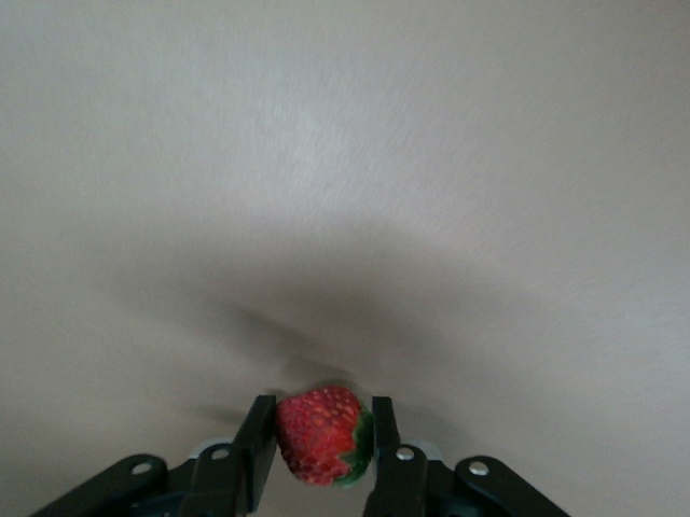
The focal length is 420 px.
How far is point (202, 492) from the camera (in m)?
0.093
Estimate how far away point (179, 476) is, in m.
0.114
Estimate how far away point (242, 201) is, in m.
0.157
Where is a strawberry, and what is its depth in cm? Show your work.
Pixel: (325, 425)
Edge pixels: (324, 388), (324, 485)
Span in pixels = 485 - 388 = 97 px
Physical span ≈ 3.0 cm
Depth = focal length * physical span / span in pixels = 420 * 3.0 / 97 = 13.0 cm
